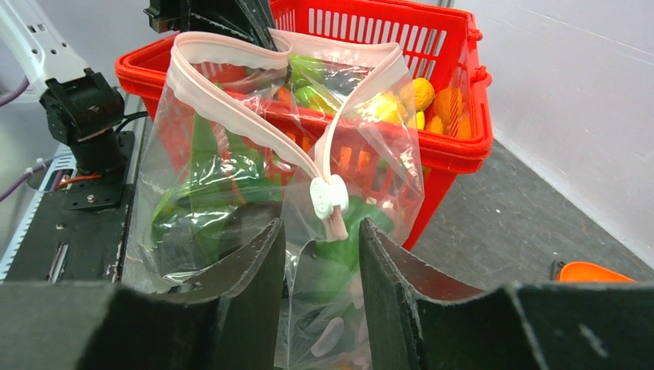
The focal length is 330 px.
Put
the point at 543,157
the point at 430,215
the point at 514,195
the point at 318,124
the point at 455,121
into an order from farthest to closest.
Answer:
1. the point at 543,157
2. the point at 514,195
3. the point at 455,121
4. the point at 430,215
5. the point at 318,124

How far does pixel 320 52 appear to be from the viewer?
0.796ft

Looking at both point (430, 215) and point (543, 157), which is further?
point (543, 157)

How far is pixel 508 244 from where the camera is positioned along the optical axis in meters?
0.488

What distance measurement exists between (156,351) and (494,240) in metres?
0.531

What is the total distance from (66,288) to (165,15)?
0.263 meters

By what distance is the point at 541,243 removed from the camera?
49.4cm

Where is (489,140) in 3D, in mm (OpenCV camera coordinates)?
(114, -32, 230)

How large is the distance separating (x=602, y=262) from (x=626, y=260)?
41 millimetres

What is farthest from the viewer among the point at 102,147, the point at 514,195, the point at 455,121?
the point at 514,195

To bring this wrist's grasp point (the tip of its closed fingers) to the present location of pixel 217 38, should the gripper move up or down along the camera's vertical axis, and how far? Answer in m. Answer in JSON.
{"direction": "up", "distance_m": 0.094}

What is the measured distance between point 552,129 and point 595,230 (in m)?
0.201

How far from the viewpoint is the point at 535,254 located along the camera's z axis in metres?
0.477

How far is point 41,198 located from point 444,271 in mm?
577

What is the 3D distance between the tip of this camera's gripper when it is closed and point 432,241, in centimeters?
36.9

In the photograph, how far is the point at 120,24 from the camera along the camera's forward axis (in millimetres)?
672

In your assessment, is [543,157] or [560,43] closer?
[560,43]

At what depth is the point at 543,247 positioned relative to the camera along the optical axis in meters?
0.489

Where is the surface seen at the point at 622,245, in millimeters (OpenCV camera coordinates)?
(457, 91, 507)

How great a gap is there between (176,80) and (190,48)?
0.032 metres

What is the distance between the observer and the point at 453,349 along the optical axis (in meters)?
0.048

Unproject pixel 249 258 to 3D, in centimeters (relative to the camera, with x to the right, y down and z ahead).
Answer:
(-2.2, 2.1, 9.6)

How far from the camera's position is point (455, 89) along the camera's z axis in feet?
1.363

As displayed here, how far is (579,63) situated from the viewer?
0.567 meters

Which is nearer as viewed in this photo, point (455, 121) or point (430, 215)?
point (430, 215)

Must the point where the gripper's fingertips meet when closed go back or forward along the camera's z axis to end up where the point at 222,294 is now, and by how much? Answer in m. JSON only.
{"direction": "back", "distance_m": 0.084}

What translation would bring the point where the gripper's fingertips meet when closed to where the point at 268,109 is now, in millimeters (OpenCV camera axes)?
(-38, -70, 84)
